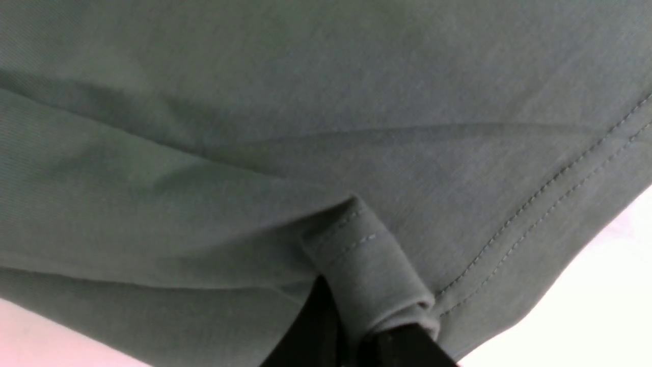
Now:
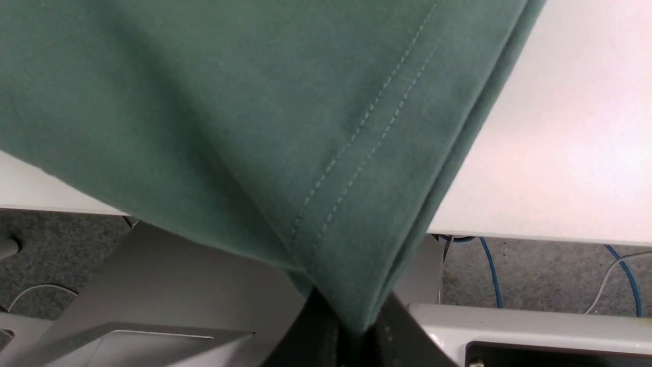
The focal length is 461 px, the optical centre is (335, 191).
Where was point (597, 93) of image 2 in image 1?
out of view
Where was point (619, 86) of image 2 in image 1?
out of view
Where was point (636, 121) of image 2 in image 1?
out of view
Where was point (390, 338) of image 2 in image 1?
on the gripper
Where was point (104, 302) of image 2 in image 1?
out of view
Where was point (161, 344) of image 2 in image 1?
out of view
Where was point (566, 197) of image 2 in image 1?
out of view
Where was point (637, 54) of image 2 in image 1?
out of view
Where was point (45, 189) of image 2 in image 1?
out of view
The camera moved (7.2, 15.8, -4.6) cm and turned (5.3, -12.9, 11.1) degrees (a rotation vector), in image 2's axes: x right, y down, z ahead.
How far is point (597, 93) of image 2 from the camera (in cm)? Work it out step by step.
In image 1: out of view, so can't triangulate
Depth by eye ≈ 18.9 cm
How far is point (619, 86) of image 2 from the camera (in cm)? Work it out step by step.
In image 1: out of view, so can't triangulate
Depth by eye ≈ 18.8 cm
